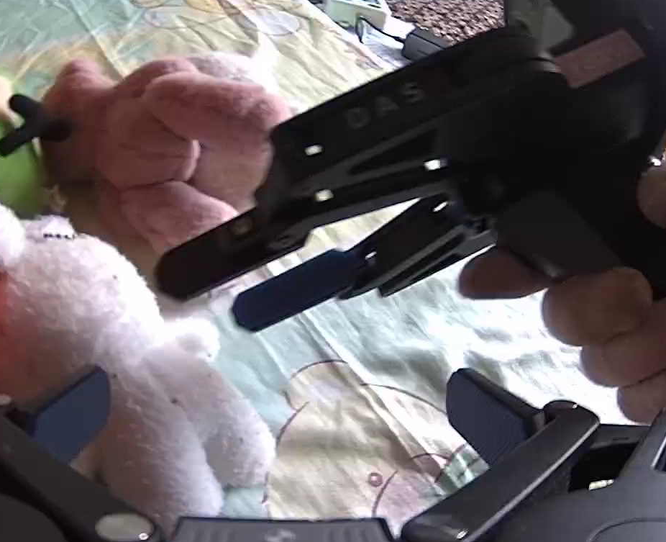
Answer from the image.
### Does the surface at x=49, y=145 appear deeper in the image than the surface at x=17, y=13? Write 1 for yes and 0 for no.
0

### How far is the surface at x=314, y=479 from where the picture was taken? A rough figure will do.
The camera is 222 mm from the surface at x=314, y=479.

### I need the actual distance from the surface at x=313, y=51 to the surface at x=477, y=428, not the on-screen one. A rough figure will do.
I get 424 mm.

